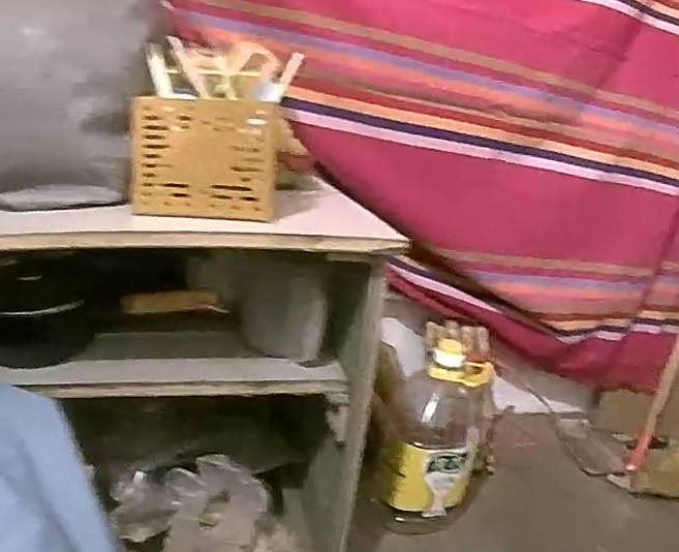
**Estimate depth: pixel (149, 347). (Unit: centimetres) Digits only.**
78.8

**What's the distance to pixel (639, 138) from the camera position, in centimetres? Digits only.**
119.0

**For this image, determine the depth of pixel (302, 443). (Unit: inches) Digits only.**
37.6

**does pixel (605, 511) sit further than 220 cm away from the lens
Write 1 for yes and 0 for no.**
0

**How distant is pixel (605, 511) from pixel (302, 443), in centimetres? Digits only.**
70.1

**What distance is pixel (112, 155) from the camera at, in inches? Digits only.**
26.7

